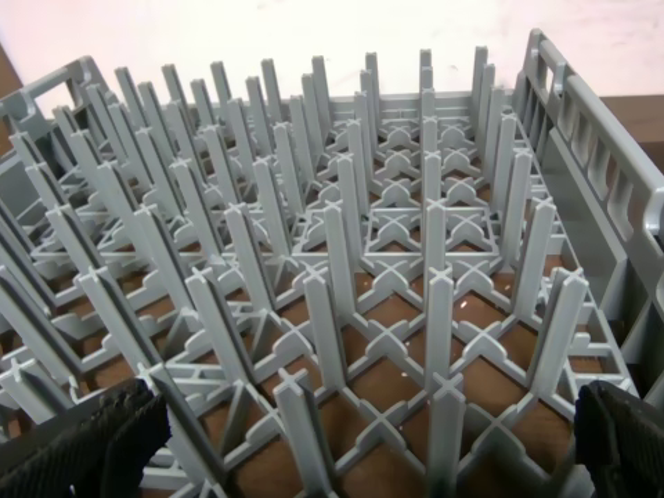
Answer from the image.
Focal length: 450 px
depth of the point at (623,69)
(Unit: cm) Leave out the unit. 50.3
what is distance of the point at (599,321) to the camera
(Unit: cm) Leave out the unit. 24.4
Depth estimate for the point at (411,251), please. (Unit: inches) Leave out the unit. 12.8
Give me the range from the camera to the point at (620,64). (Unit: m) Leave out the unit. 0.500
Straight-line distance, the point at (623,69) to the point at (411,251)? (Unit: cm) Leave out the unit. 39.6
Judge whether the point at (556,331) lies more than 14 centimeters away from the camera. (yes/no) Yes.
